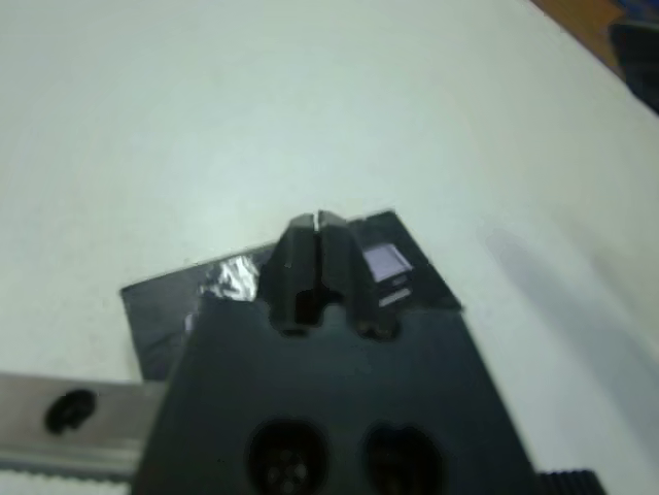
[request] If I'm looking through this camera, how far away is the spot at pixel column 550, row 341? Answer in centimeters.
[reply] The camera is 16.5 centimeters from the spot at pixel column 550, row 341.
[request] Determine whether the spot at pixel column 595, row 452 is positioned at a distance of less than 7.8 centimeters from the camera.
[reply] No
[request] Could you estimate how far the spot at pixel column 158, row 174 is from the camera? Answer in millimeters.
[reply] Somewhere near 149 millimeters.
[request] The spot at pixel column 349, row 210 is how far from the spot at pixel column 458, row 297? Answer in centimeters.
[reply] ~7.5 centimeters
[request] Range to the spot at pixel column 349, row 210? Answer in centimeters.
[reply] It's 17.3 centimeters away.
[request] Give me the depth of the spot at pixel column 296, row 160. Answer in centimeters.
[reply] Maybe 18.2 centimeters.
